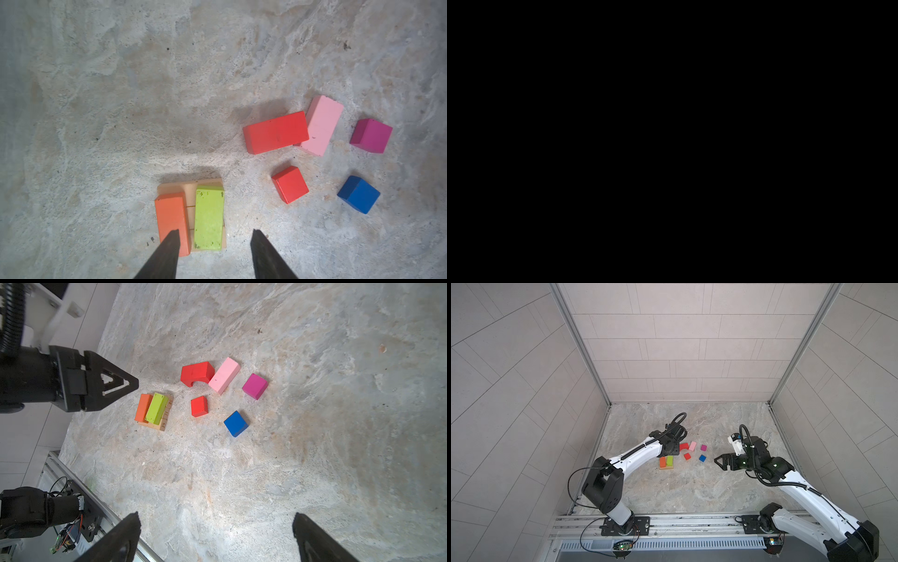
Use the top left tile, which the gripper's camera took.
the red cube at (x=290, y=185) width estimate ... 32 millimeters
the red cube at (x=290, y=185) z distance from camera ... 177 millimeters
